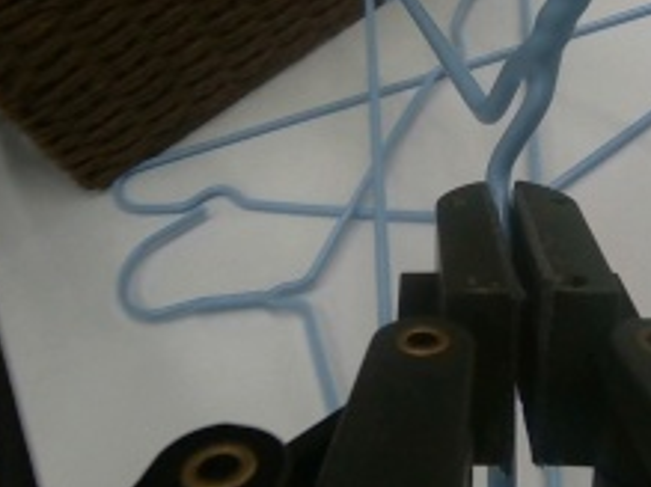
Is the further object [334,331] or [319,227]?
[319,227]

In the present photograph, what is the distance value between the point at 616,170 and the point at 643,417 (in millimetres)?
226

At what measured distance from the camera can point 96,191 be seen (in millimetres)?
379

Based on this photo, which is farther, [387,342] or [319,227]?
[319,227]

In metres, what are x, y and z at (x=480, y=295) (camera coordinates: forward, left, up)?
(0.076, -0.018, -0.006)

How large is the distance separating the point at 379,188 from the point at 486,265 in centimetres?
22.1

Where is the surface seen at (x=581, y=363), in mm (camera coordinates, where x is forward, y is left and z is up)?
(73, -30, -14)

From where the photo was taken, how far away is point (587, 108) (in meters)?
0.28

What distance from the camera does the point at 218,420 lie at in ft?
0.90

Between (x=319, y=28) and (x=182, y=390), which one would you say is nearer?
(x=182, y=390)

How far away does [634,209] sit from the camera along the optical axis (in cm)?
24.6

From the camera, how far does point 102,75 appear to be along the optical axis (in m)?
0.34

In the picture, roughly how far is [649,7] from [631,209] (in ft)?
0.40

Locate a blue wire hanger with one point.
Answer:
(557, 19)

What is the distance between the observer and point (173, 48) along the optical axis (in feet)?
1.12

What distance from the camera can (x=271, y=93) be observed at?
369 millimetres

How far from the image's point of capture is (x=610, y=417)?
6.8 cm

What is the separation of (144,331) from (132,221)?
68mm
